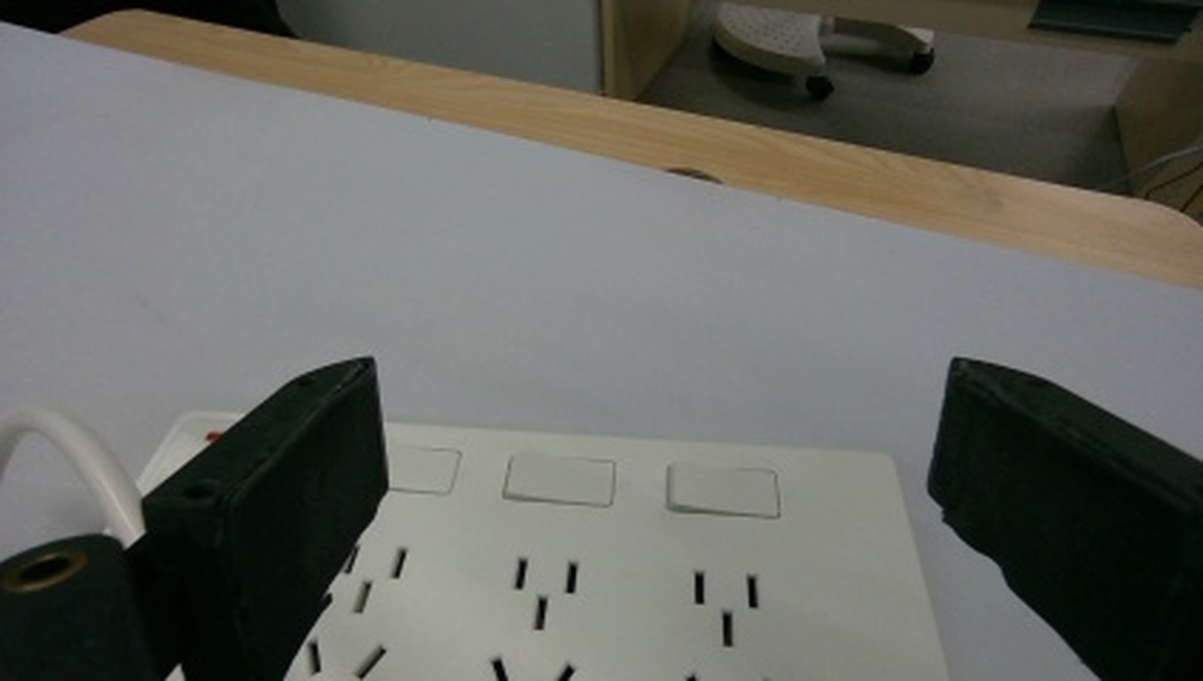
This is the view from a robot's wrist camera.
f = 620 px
(1) camera frame: the location of the power strip at (568,557) relative to the switch at (719,489), as left/right, up/down, forward/back distances?
Solution: 40 millimeters to the left, 15 millimeters down, 10 millimeters back
(2) Estimate the width of the switch: is it below 30 millimeters?
Solution: yes
